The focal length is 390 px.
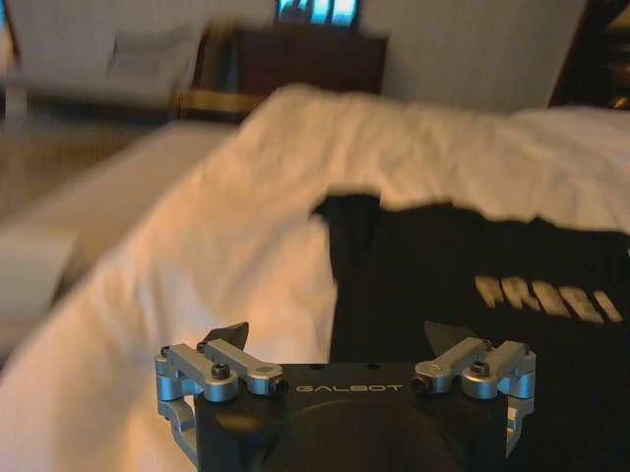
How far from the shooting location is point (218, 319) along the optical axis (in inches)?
16.11

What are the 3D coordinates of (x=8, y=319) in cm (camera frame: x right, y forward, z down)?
(-49.2, 61.4, 12.5)

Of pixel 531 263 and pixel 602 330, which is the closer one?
pixel 602 330

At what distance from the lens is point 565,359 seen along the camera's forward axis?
1.301 feet

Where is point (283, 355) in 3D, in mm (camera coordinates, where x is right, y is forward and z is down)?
(-32, 369, 109)

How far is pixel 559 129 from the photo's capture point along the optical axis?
4.546 feet

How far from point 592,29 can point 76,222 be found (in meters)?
3.743

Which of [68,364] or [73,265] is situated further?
[73,265]

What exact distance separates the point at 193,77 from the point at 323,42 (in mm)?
1000

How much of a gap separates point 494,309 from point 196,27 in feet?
11.966

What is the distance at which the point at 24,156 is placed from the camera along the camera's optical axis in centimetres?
251.5

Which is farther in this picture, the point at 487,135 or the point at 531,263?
the point at 487,135

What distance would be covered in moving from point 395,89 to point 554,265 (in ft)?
10.616

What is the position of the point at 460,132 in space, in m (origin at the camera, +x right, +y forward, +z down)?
(0.463, 1.246, -0.351)

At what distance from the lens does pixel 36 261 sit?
2.216ft

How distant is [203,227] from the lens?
51.6cm

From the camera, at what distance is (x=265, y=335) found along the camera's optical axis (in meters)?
0.394

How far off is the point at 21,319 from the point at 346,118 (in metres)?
1.012

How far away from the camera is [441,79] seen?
3.387m

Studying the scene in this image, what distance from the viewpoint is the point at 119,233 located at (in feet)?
2.843

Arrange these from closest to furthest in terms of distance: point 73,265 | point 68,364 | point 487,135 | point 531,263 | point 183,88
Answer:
point 68,364 < point 531,263 < point 73,265 < point 487,135 < point 183,88

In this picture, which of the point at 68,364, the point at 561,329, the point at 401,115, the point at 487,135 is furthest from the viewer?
the point at 401,115

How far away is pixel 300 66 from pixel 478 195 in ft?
8.467
